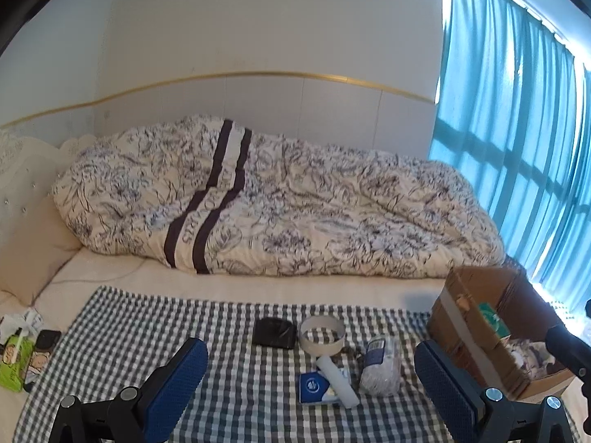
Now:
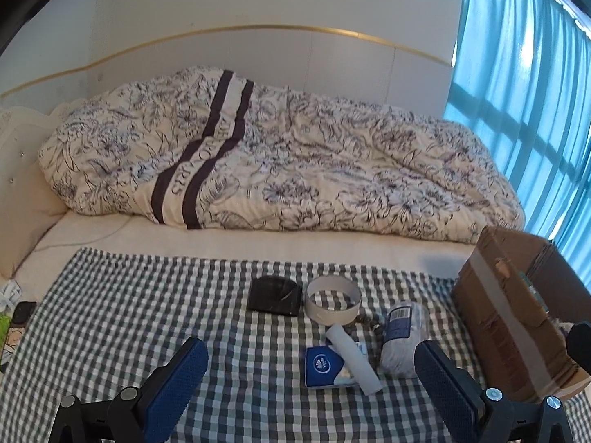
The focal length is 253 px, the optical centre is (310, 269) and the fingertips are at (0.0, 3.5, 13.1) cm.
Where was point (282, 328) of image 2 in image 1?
[281, 358]
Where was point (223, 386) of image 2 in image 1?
[234, 404]
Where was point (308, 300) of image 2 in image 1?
[302, 336]
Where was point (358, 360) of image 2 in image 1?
[341, 382]
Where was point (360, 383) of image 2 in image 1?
[343, 400]
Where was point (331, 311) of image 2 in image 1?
[321, 344]
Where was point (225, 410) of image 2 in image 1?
[236, 421]
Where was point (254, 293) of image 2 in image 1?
[257, 331]
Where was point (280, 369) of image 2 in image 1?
[279, 390]
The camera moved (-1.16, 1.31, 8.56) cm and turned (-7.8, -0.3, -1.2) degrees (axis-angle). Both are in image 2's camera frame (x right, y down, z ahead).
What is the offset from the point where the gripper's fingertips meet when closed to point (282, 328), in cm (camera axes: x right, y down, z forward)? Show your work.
Same point in image 1: (281, 358)
Lens distortion: small
Corrected for the turn = (281, 358) rotated by (7.8, 0.3, 1.2) degrees = (282, 320)
Shift in y = 320 − 328 = -8 px, too small to triangulate
Depth by eye ≈ 33.9 cm
Right of the camera ≈ -3.8 cm
Down from the camera ≈ 8.1 cm
Offset = (right, down, depth) − fingertips = (-3.8, 8.1, 33.9) − (0.0, 3.5, 13.1) = (-3.8, 4.6, 20.8) cm
Would the fingertips close on that exact spot? no
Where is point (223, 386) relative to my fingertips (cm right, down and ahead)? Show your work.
Same point in image 1: (234, 404)
Lens distortion: too large to triangulate
Depth by eye ≈ 26.3 cm
Right of the camera ≈ -10.3 cm
Down from the camera ≈ 13.8 cm
Offset = (right, down, depth) − fingertips = (-10.3, 13.8, 26.3) − (0.0, 3.5, 13.1) = (-10.3, 10.3, 13.2) cm
Would the fingertips close on that exact spot? no
